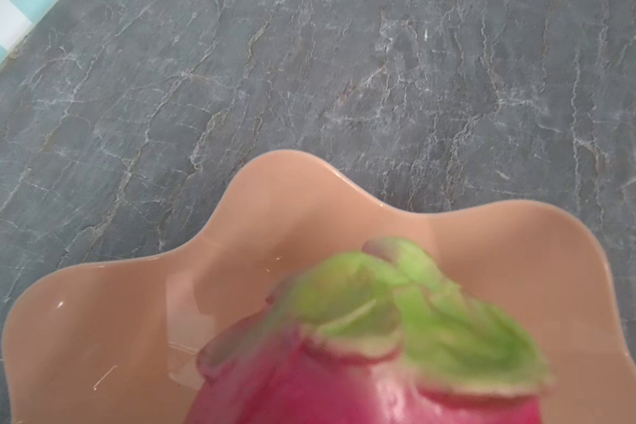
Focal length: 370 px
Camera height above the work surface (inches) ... 7
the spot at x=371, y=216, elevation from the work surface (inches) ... 2
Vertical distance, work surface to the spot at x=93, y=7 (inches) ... 0
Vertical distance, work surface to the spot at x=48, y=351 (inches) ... 2
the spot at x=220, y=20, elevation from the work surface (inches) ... 0
